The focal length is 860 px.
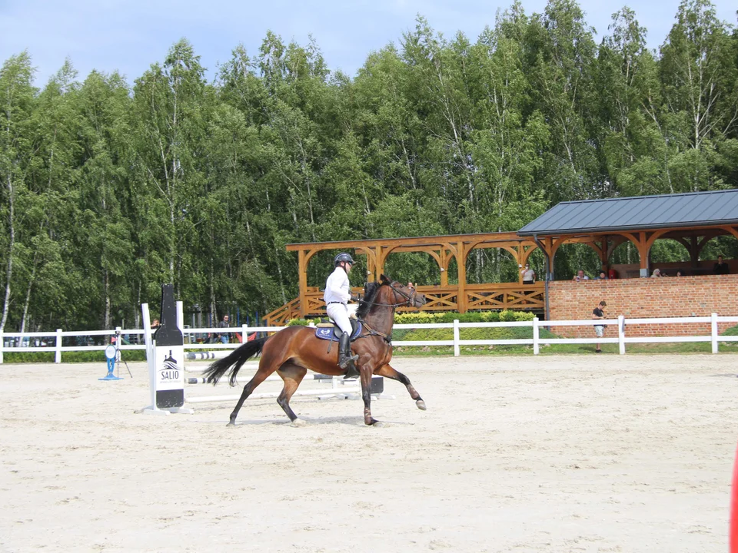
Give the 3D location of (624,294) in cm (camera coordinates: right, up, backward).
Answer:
(817, -58, -2736)

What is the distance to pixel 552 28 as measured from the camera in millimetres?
46248

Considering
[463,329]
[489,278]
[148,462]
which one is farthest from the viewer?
[489,278]

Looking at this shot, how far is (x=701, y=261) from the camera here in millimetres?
30058

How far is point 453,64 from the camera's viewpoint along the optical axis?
44.7m

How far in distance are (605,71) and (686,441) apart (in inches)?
1533

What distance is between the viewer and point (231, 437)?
10494 millimetres

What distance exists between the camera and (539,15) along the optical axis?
4647cm

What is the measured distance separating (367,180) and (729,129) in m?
18.3

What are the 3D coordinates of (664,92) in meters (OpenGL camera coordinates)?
(14.95, 9.31, -43.26)

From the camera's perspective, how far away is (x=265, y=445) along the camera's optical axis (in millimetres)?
9746

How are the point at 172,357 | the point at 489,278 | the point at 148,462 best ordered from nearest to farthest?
the point at 148,462, the point at 172,357, the point at 489,278

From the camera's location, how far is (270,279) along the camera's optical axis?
145 feet

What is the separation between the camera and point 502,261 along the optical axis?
42156 mm

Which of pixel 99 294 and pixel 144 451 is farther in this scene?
pixel 99 294

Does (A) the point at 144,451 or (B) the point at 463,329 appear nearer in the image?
(A) the point at 144,451

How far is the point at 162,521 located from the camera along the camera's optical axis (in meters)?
6.05

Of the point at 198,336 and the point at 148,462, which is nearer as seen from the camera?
the point at 148,462

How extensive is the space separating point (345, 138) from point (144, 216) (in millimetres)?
11470

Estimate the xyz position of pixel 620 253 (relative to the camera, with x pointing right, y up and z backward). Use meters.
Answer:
(12.66, 1.14, -43.03)

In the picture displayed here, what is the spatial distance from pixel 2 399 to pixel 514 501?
1284 cm

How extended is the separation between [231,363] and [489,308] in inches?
818

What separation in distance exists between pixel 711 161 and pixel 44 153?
32073 mm
